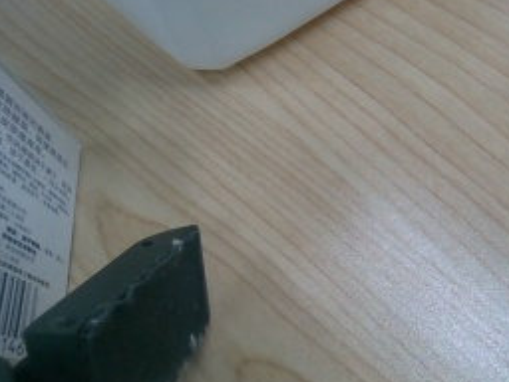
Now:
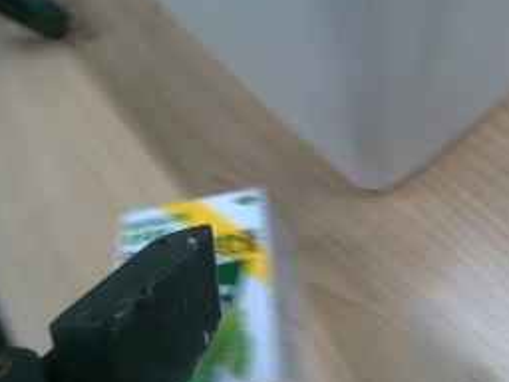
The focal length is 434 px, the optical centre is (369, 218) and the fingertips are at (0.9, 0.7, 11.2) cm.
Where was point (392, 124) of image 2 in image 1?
out of view
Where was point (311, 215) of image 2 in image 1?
[116, 109]
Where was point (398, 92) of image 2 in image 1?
out of view
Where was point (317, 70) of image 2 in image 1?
out of view
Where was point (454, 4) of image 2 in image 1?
out of view
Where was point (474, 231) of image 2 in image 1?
[347, 126]
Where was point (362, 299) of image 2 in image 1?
[172, 218]
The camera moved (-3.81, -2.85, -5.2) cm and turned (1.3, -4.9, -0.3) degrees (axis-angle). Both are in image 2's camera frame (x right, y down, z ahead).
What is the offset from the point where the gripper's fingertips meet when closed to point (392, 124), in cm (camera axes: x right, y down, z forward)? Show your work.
Match in image 1: out of view, so can't triangulate
Depth ≈ 14.5 cm
Right of the camera = (x - centre x) · depth / focal length = (392 - 369) · 14.5 / 434 = 0.8 cm
Down from the camera = (y - centre y) · depth / focal length = (124 - 218) · 14.5 / 434 = -3.1 cm
Offset = (right, down, depth) - fingertips = (0.8, -3.1, 14.5) - (0.9, 0.7, 11.2) = (-0.1, -3.8, 3.3) cm
If I closed now, would that point be between the fingertips? no
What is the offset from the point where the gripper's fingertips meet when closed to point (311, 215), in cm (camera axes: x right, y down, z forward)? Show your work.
Match in image 1: (116, 109)
Lens distortion: small
Without the rotation = (116, 109) rotated by (-1.3, 4.9, 0.3) degrees = (165, 123)
Parallax in x = 165 - 311 = -146 px
Pixels from centre = 165 - 369 = -204 px
Depth = (focal length · move right - pixels from centre · move ahead) / parallax = (434 · (-3.81) - (-204) · (-5.2)) / (-146) = (-1653.54 - 1060.8) / (-146) = -2714.34 / (-146) = 18.6 cm
Right of the camera = (x - centre x) · depth / focal length = (311 - 369) · 18.6 / 434 = -2.5 cm
Down from the camera = (y - centre y) · depth / focal length = (215 - 218) · 18.6 / 434 = -0.1 cm
Offset = (right, down, depth) - fingertips = (-2.5, -0.1, 18.6) - (0.9, 0.7, 11.2) = (-3.4, -0.8, 7.4) cm
If I closed now, would that point be between the fingertips? no
